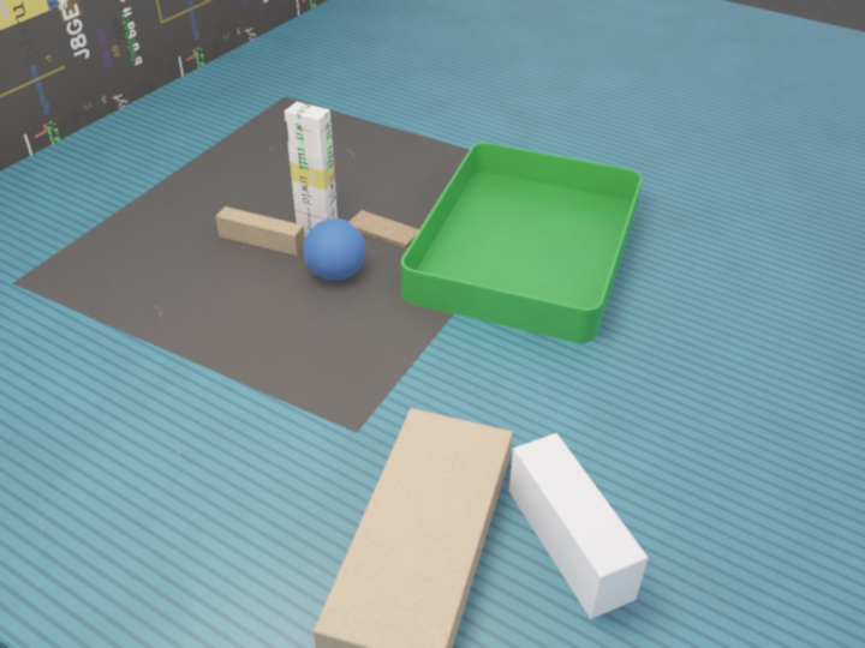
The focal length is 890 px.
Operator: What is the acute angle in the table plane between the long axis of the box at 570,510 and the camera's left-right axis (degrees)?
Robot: 66
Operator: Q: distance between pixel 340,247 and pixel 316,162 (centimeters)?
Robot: 8.3
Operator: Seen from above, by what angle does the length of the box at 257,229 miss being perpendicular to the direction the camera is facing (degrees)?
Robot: 21
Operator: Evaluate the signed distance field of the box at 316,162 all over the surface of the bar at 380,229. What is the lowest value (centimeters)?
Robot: 1.9
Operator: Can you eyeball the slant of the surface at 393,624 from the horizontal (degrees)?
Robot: 0
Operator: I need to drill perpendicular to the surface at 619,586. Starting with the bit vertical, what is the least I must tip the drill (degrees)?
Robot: 90
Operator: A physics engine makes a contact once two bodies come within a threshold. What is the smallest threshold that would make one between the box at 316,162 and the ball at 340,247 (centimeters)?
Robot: 1.3
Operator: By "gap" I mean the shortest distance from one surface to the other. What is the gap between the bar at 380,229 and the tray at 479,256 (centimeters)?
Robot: 1.5
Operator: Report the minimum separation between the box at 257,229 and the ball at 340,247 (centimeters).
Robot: 2.0
